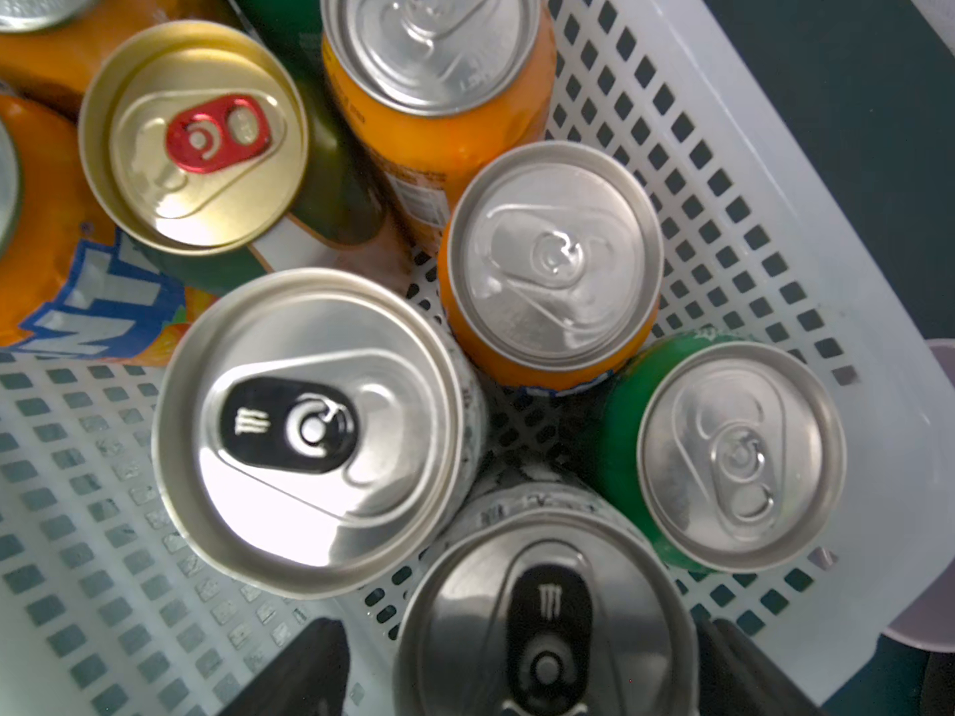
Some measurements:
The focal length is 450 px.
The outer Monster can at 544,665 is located 1.7 cm from the end effector's fingertips.
